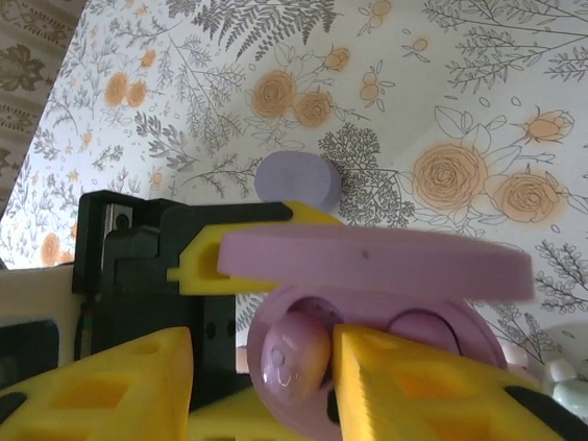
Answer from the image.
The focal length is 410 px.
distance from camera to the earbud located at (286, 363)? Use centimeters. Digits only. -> 9.2
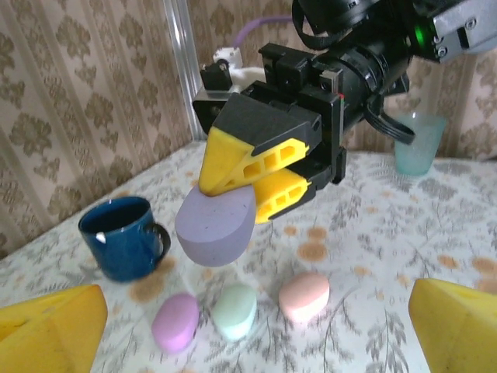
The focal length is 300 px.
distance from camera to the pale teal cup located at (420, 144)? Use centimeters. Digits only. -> 51.6
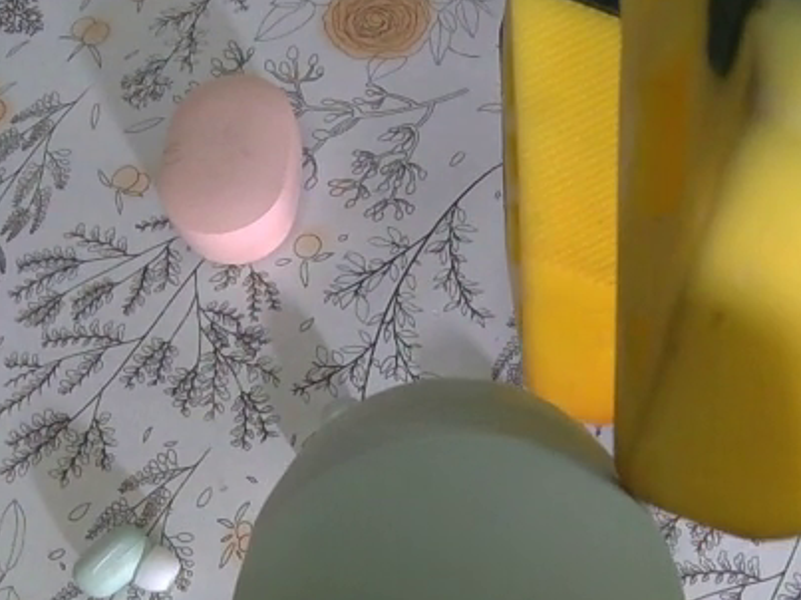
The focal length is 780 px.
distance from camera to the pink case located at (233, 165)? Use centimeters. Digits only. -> 23.1
